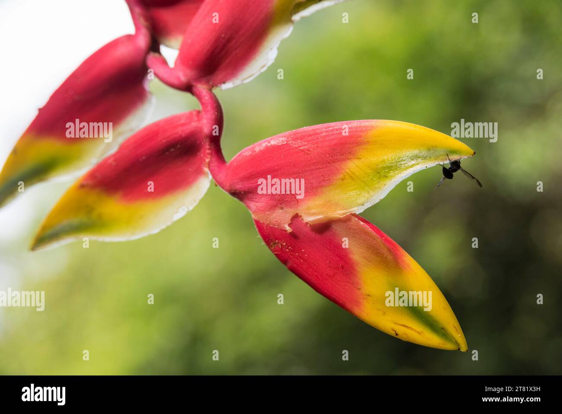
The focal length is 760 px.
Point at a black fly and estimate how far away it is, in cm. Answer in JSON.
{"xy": [454, 170], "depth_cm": 22.0}
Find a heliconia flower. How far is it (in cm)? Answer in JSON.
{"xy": [260, 175], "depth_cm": 20.4}
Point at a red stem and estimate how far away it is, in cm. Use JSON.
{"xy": [212, 131], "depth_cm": 21.8}
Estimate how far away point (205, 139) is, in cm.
21.7
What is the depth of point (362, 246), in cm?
20.1
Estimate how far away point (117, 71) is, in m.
0.219
